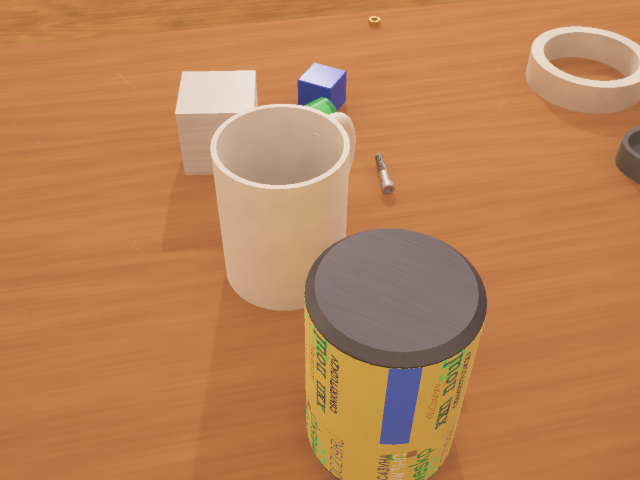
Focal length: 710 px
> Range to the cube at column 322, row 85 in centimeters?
53.8 centimetres
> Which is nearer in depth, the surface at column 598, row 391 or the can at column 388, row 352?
The can at column 388, row 352
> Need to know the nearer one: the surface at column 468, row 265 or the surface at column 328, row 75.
The surface at column 468, row 265
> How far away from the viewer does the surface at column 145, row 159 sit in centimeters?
51.9 centimetres
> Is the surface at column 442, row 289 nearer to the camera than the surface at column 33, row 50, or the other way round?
The surface at column 442, row 289
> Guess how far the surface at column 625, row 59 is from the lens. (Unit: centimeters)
59.6 centimetres
